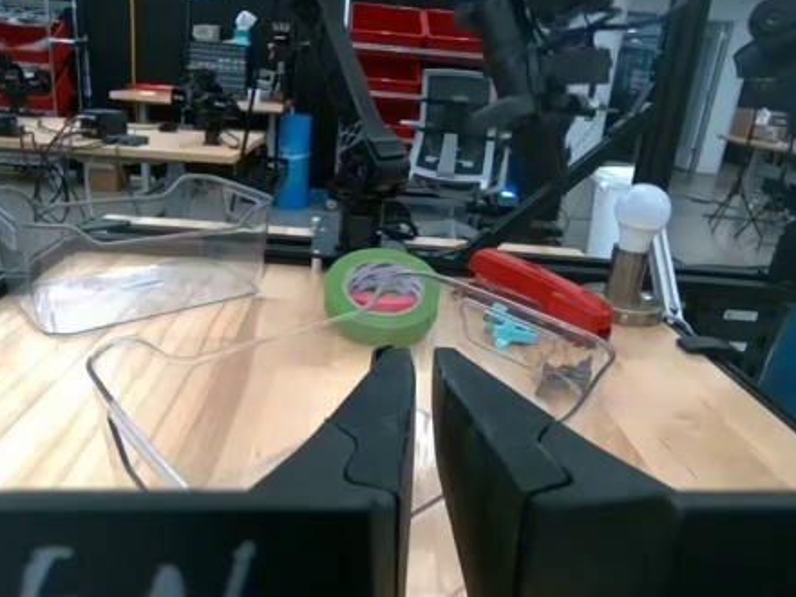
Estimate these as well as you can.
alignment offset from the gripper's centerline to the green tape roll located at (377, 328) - 7 mm left; 176 mm down
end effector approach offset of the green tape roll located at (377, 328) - 400 mm
